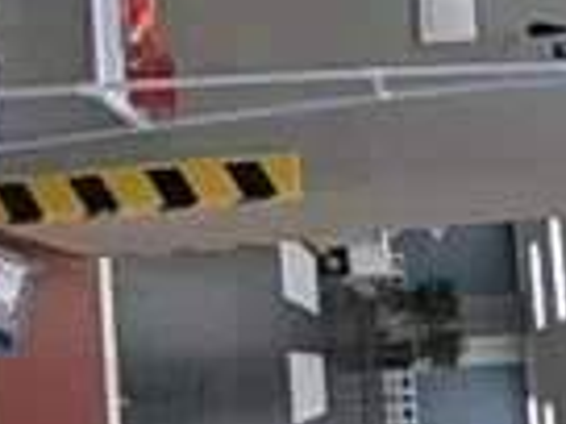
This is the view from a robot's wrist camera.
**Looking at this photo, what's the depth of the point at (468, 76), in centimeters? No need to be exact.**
Approximately 203 centimeters.

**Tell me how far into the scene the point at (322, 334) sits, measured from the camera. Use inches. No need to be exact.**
332 inches from the camera.

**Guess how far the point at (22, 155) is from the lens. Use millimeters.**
Its depth is about 2193 millimeters.

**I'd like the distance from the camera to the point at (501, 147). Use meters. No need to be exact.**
Around 2.01 meters.

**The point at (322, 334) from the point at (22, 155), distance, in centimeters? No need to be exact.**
Looks like 644 centimeters.

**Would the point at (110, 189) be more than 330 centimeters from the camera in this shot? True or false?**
False

